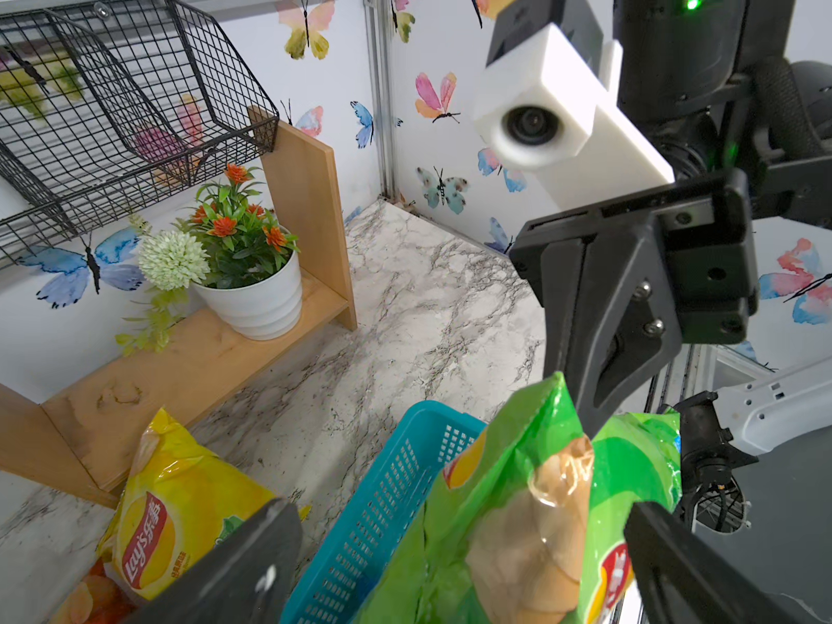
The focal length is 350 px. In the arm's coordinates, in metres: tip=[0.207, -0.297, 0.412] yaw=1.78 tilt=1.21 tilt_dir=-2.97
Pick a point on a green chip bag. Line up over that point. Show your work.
Green chip bag: at (545, 570)
Going straight down, the gripper lands at: (456, 531)
Offset right in the picture ≈ 0.023 m
Offset up in the picture ≈ -0.010 m
Picture right, in the arm's axes = (cos(yaw), sin(yaw)) = (cos(1.78), sin(1.78)) = (-0.208, 0.978)
Picture up, in the arm's axes = (-sin(yaw), cos(yaw)) = (-0.978, -0.208)
Move = offset right × picture right + offset up × picture up = 0.023 × (-0.208, 0.978) + (-0.010) × (-0.978, -0.208) = (0.005, 0.025) m
Target = tip + move = (0.207, -0.297) + (0.005, 0.025) = (0.212, -0.272) m
Distance to move = √(0.005² + 0.025²) = 0.025 m
Lined up already (within 0.02 m)? 0.025 ≥ 0.02, so no
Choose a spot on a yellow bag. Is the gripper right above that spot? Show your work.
Yellow bag: at (188, 499)
Going straight down, the gripper lands at: (456, 531)
Offset right in the picture ≈ -0.233 m
Offset up in the picture ≈ 0.078 m
Picture right, in the arm's axes = (cos(yaw), sin(yaw)) = (cos(1.78), sin(1.78)) = (-0.208, 0.978)
Picture up, in the arm's axes = (-sin(yaw), cos(yaw)) = (-0.978, -0.208)
Move = offset right × picture right + offset up × picture up = -0.233 × (-0.208, 0.978) + 0.078 × (-0.978, -0.208) = (-0.028, -0.244) m
Target = tip + move = (0.207, -0.297) + (-0.028, -0.244) = (0.179, -0.541) m
Distance to move = √((-0.028)² + (-0.244)²) = 0.246 m
Lined up (within 0.02 m)? 0.246 ≥ 0.02, so no
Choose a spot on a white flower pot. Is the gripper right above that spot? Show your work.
White flower pot: at (261, 308)
Going straight down, the gripper lands at: (456, 531)
Offset right in the picture ≈ -0.227 m
Offset up in the picture ≈ 0.277 m
Picture right, in the arm's axes = (cos(yaw), sin(yaw)) = (cos(1.78), sin(1.78)) = (-0.208, 0.978)
Picture up, in the arm's axes = (-sin(yaw), cos(yaw)) = (-0.978, -0.208)
Move = offset right × picture right + offset up × picture up = -0.227 × (-0.208, 0.978) + 0.277 × (-0.978, -0.208) = (-0.224, -0.280) m
Target = tip + move = (0.207, -0.297) + (-0.224, -0.280) = (-0.017, -0.577) m
Distance to move = √((-0.224)² + (-0.280)²) = 0.359 m
Lined up (within 0.02 m)? 0.359 ≥ 0.02, so no
